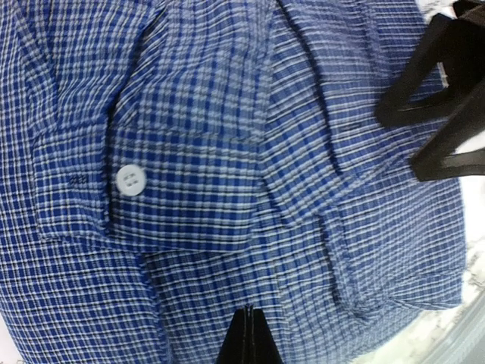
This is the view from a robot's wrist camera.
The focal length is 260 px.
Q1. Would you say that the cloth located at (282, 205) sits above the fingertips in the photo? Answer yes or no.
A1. Yes

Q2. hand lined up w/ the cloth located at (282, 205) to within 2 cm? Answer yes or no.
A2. No

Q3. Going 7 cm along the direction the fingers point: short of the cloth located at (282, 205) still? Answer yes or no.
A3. No

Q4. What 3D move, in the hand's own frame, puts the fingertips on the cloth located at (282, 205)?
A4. Right: 1.6 cm, then up: 2.7 cm, then forward: 4.7 cm

